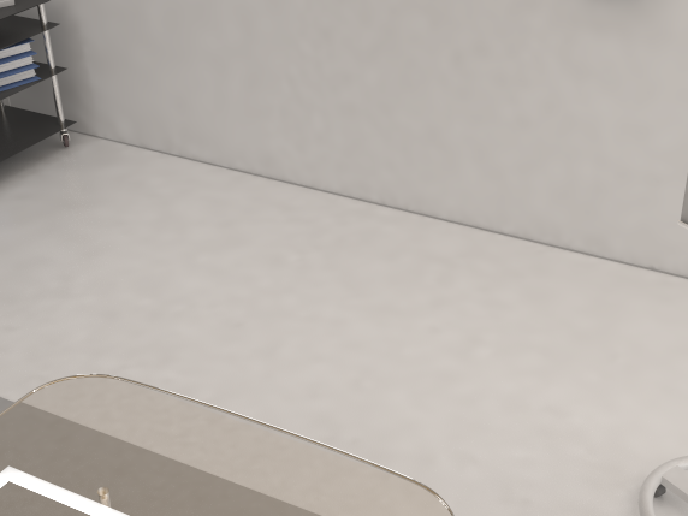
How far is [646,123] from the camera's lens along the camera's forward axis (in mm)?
4596

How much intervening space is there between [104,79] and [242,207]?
1.25m

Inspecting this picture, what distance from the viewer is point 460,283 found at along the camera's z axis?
4849 millimetres

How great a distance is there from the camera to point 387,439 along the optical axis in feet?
12.9

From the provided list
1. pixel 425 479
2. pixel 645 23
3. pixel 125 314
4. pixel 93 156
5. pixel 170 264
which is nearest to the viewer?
pixel 425 479

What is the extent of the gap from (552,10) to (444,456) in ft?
6.57

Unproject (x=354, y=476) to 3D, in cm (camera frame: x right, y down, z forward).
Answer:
(3, 56, 271)

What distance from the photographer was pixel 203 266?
5.04 m

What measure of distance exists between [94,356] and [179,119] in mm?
1921

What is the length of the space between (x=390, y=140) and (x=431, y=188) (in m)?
0.31

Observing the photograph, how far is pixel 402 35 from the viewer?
500 centimetres

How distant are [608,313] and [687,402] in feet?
2.14

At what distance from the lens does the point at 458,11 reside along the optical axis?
189 inches

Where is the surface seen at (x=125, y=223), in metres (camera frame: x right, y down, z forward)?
(-1.10, -0.17, 5.42)

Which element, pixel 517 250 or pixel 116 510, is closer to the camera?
pixel 116 510

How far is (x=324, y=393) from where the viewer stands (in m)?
4.18

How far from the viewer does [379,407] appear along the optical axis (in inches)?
161

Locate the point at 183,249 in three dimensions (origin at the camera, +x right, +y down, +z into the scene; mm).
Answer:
(-772, -40, 5177)

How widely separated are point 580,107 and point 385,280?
3.83ft

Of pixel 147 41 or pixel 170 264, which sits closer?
pixel 170 264

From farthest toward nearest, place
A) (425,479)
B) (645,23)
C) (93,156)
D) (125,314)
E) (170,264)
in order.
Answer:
(93,156) > (170,264) > (125,314) > (645,23) > (425,479)

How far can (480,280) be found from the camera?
486 cm
